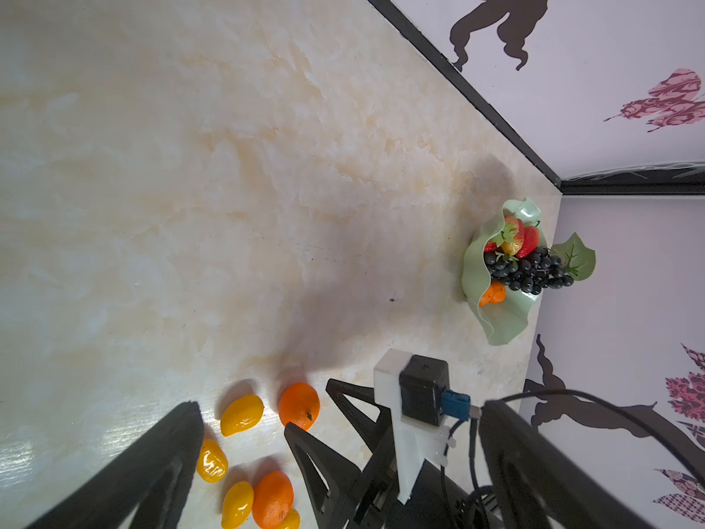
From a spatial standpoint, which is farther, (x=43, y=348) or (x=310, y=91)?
(x=310, y=91)

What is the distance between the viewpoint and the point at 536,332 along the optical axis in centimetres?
84.3

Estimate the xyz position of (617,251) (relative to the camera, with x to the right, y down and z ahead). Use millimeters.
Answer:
(631, -29, 738)

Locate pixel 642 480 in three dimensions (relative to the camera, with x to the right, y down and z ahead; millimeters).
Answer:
(609, 427, 675)

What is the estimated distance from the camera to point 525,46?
1.304 ft

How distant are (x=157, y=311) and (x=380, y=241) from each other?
243 mm

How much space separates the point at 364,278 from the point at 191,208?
20.2 cm

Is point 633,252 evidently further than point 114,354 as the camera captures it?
Yes

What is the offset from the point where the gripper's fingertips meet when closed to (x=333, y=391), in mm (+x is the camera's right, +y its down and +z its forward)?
(-16, 76, 217)

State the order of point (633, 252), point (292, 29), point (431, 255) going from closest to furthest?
point (292, 29) → point (431, 255) → point (633, 252)

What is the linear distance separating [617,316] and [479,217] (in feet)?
1.60

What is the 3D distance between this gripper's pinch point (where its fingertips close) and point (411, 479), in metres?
0.16

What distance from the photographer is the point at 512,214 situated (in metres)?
0.48

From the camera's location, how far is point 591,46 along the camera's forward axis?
1.269ft

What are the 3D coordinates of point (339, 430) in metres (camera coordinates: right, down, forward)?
(-0.018, 0.191, 0.372)

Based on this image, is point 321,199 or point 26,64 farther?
point 321,199

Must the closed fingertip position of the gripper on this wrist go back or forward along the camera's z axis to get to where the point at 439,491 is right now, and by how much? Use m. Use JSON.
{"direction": "forward", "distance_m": 0.134}

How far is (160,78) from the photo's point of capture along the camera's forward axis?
0.20 m

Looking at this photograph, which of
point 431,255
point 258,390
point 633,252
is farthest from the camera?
point 633,252

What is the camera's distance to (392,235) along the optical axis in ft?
1.25

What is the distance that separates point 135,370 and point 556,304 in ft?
3.02

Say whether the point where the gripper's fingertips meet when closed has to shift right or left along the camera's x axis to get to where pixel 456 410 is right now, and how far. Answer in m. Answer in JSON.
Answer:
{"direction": "right", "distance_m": 0.072}

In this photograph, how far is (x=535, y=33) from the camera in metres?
0.38

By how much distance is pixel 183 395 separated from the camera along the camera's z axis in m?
0.24

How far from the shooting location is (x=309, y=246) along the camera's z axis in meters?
0.30

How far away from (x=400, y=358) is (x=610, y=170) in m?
0.82

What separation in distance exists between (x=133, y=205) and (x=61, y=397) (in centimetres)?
12.9
